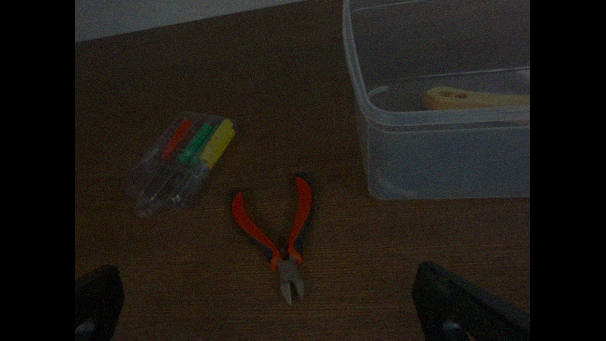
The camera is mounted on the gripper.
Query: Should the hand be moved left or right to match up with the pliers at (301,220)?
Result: right
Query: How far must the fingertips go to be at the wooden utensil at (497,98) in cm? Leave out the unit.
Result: 28.7
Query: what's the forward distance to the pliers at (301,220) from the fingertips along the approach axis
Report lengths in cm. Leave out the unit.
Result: 12.7
